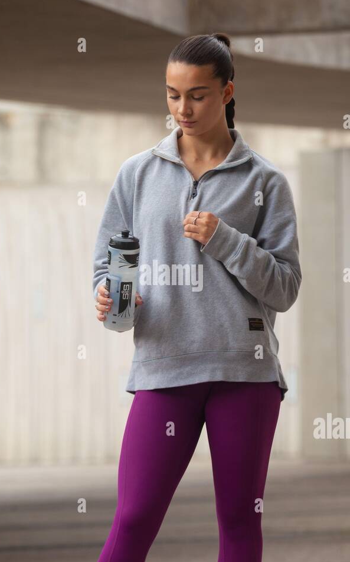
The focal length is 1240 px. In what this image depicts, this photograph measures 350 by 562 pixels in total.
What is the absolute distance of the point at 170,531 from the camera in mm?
9350

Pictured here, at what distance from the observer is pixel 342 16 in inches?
437

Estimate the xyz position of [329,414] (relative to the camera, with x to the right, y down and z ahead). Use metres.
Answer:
(1.94, 1.68, 15.63)

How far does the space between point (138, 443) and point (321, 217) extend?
12.4 metres

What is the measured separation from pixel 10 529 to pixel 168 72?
21.9 ft

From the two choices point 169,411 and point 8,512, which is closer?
point 169,411

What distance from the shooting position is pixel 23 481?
47.2ft

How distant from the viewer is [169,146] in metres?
3.94

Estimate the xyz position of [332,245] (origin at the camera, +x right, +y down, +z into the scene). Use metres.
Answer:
(2.00, -0.45, 15.76)

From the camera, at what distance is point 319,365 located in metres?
15.7

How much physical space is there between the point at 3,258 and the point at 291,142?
170 inches

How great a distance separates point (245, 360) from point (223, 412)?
0.17 metres

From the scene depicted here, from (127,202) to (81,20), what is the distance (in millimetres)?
6452

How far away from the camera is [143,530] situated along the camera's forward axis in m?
3.63

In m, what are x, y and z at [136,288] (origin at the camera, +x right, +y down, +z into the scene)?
(-0.12, 0.02, 3.75)

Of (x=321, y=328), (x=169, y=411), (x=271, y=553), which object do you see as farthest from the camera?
(x=321, y=328)

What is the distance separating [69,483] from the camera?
547 inches

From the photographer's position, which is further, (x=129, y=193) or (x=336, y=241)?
(x=336, y=241)

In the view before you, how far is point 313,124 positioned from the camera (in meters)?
16.0

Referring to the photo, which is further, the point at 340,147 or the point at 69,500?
the point at 340,147

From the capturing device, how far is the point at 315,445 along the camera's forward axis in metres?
15.8

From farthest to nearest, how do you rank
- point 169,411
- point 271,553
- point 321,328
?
1. point 321,328
2. point 271,553
3. point 169,411

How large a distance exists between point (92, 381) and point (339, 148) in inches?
177
